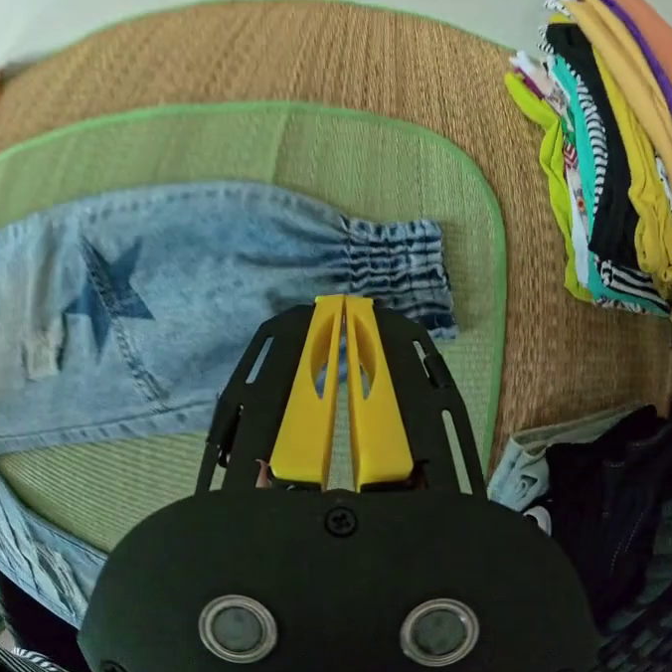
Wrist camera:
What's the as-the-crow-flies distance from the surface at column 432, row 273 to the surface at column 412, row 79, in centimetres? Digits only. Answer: 25.5
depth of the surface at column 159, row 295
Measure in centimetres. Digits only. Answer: 20.6
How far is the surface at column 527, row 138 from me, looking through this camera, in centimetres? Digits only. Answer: 24.7
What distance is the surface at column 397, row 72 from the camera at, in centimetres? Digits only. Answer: 23.5
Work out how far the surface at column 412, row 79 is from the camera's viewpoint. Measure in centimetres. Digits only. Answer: 23.7
